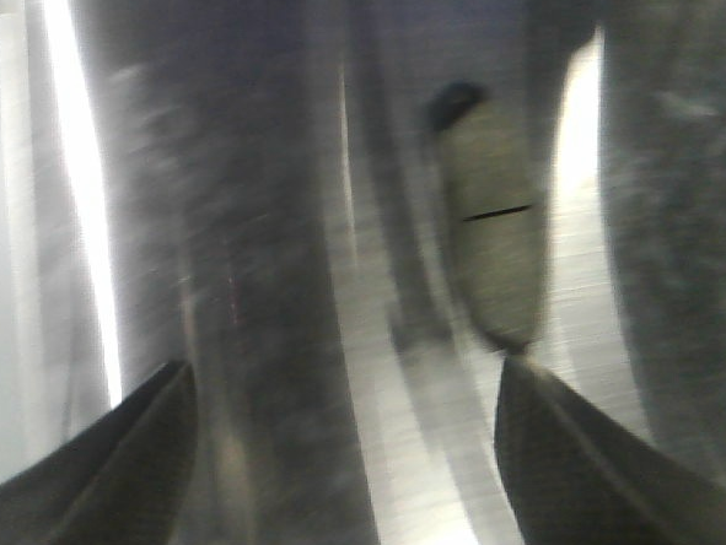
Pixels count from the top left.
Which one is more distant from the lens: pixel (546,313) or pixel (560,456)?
Pixel (546,313)
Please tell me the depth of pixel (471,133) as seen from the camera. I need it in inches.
10.4 inches
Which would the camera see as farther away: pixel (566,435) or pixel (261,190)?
Pixel (261,190)
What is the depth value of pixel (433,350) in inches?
10.0 inches
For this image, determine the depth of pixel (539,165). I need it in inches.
10.7 inches
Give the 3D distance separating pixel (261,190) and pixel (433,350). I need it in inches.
3.8 inches
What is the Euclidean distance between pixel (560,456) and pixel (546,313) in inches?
6.9 inches
